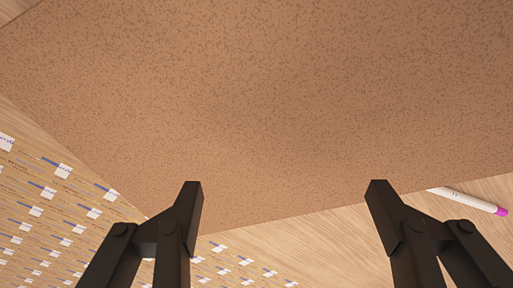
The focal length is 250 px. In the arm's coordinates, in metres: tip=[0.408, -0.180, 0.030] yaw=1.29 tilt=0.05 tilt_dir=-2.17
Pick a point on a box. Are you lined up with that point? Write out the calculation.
Box: pixel (276, 96)
Going straight down, the gripper lands at: (282, 129)
Gap right in the picture ≈ -0.004 m
Gap up in the picture ≈ 0.019 m
Picture right, in the arm's axes = (cos(yaw), sin(yaw)) = (cos(1.29), sin(1.29)) = (0.277, 0.961)
Picture up, in the arm's axes = (-sin(yaw), cos(yaw)) = (-0.961, 0.277)
Move = gap right × picture right + gap up × picture up = -0.004 × (0.277, 0.961) + 0.019 × (-0.961, 0.277) = (-0.019, 0.001) m
Goal = tip + move = (0.408, -0.180) + (-0.019, 0.001) = (0.389, -0.179) m
Distance to move = √((-0.019)² + 0.001²) = 0.019 m
Lined up (within 0.02 m)? 0.019 < 0.02, so yes
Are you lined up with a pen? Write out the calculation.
Pen: pixel (470, 201)
Going straight down, the gripper lands at: (282, 129)
Gap right in the picture ≈ 0.164 m
Gap up in the picture ≈ -0.094 m
Picture right, in the arm's axes = (cos(yaw), sin(yaw)) = (cos(1.29), sin(1.29)) = (0.277, 0.961)
Picture up, in the arm's axes = (-sin(yaw), cos(yaw)) = (-0.961, 0.277)
Move = gap right × picture right + gap up × picture up = 0.164 × (0.277, 0.961) + (-0.094) × (-0.961, 0.277) = (0.136, 0.132) m
Goal = tip + move = (0.408, -0.180) + (0.136, 0.132) = (0.544, -0.048) m
Distance to move = √(0.136² + 0.132²) = 0.190 m
Lined up (within 0.02 m)? 0.190 ≥ 0.02, so no
